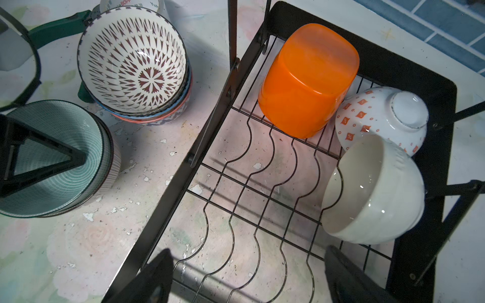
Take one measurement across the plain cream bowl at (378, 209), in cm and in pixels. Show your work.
True size: about 9.1 cm
Opposite edges: (362, 243), (395, 144)
Size in pixels = sqrt((395 - 362)^2 + (243 - 144)^2) = 104 px
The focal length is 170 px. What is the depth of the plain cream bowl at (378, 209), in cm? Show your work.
Depth = focal length * true size / size in pixels = 170 * 9.1 / 104 = 14.9 cm
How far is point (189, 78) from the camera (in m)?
0.212
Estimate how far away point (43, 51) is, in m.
0.280
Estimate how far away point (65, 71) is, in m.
0.275
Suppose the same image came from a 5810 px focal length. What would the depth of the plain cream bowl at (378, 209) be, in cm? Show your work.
Depth = focal length * true size / size in pixels = 5810 * 9.1 / 104 = 508.4 cm
